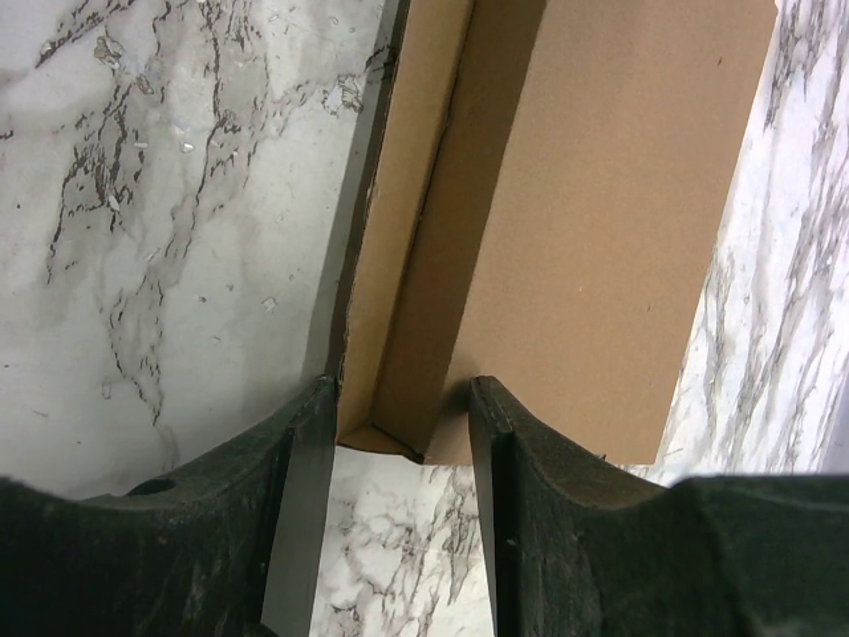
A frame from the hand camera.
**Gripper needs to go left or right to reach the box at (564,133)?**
Right

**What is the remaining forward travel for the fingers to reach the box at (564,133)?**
Roughly 0.06 meters

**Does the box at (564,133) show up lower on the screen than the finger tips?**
No

